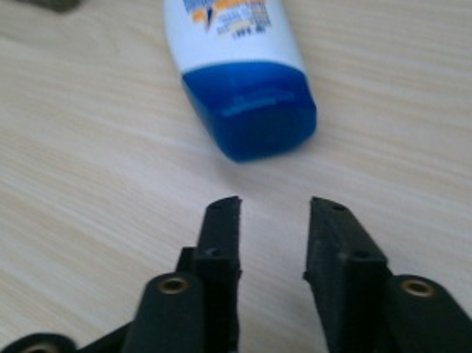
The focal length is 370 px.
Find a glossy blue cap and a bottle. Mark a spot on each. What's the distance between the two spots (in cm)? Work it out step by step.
Glossy blue cap: at (249, 97), depth ≈ 14.1 cm
Bottle: at (232, 44), depth ≈ 15.4 cm
Gap across the image ≈ 2.7 cm
Depth gap = 15.4 - 14.1 = 1.3 cm
Distance = sqrt(gap across the image^2 + depth gap^2) = sqrt(2.7^2 + 1.3^2) = 3.0 cm
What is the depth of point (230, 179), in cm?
16.1
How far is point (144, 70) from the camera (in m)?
0.203
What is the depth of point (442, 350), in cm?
5.3
